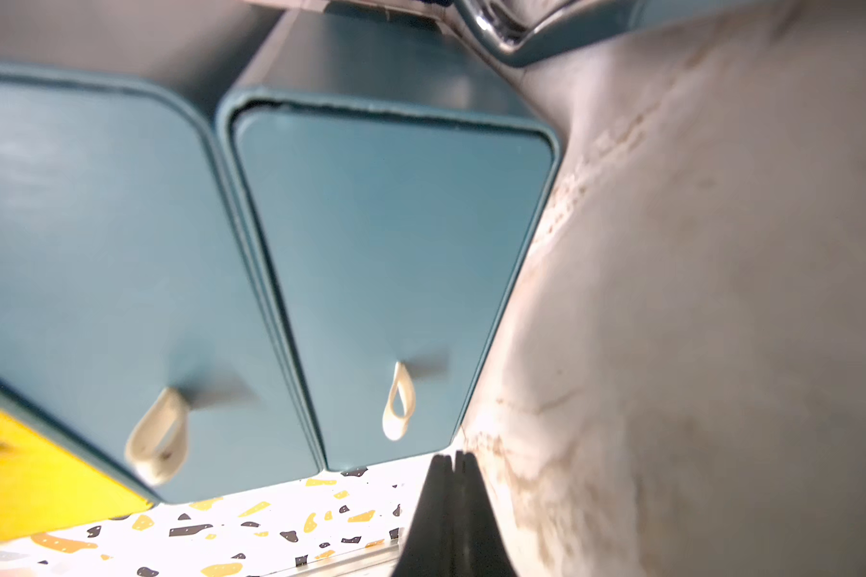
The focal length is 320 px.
Q1. What is the separation between the fingertips and the white tab handle at column 402, row 385?
A1. about 3.4 centimeters

Q2. How far do I need to slide sideways to line up with the pulled-out yellow drawer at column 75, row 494?
A2. 15.2 centimeters to the left

Q3. tell me up or down in the wrist image to point at the pulled-out yellow drawer
A3. down

Q4. Robot self-check: advance 3 centimeters in gripper direction; still short of the pulled-out yellow drawer?
A4. no

